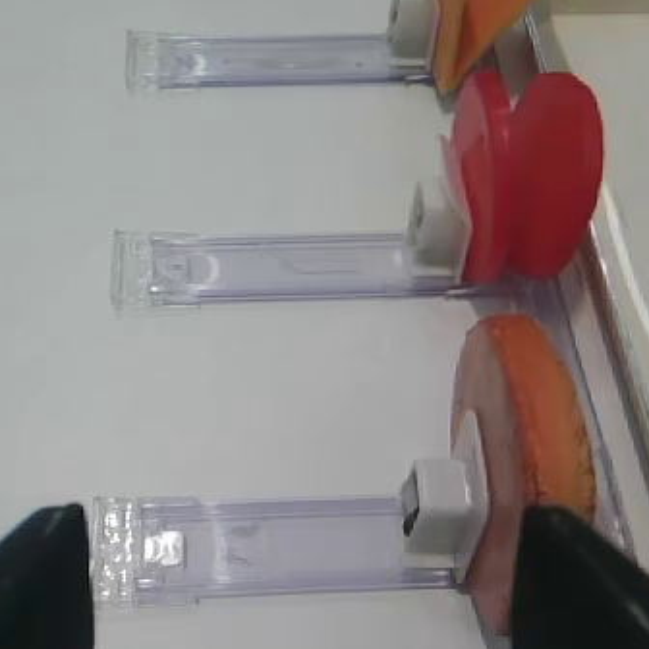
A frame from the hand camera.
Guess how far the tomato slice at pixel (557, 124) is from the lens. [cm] 35.1 centimeters
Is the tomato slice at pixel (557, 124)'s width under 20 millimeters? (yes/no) no
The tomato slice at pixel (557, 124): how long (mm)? 77 millimeters
